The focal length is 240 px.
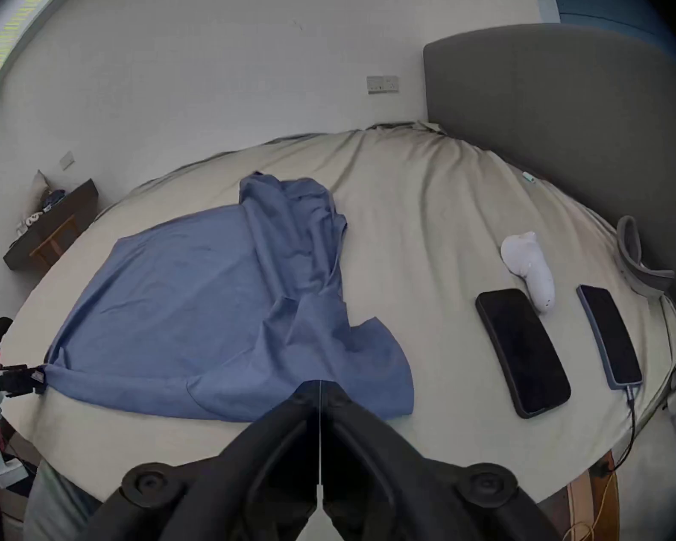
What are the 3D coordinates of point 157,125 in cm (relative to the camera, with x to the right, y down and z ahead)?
(-103.6, -88.1, 100.4)

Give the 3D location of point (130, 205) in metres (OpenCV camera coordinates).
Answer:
(-0.965, -0.324, 0.841)

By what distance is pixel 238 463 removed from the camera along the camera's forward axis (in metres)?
0.049

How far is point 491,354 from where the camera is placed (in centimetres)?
20.7

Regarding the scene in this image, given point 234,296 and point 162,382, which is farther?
point 234,296

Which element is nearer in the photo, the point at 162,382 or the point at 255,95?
the point at 162,382

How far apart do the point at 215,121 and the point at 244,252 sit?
1201mm

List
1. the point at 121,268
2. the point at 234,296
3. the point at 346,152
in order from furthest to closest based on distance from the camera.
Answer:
the point at 346,152 > the point at 121,268 > the point at 234,296

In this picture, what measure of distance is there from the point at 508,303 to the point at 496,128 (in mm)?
791

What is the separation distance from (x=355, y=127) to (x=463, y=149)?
0.696 metres

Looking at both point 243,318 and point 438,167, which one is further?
point 438,167

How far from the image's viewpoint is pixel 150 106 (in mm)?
914

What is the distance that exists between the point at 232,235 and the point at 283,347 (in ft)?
0.926

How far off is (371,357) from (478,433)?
0.404ft

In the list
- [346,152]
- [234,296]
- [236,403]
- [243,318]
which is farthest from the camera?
[346,152]

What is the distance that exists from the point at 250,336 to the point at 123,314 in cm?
26.3

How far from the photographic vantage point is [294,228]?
38.4 cm

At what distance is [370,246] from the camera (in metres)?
0.357

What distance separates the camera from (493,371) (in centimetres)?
19.4

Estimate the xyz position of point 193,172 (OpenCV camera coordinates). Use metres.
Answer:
(-0.711, -0.502, 1.011)

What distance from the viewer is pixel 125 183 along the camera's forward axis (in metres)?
1.158

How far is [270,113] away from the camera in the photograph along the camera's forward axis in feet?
3.669

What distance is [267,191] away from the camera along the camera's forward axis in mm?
438
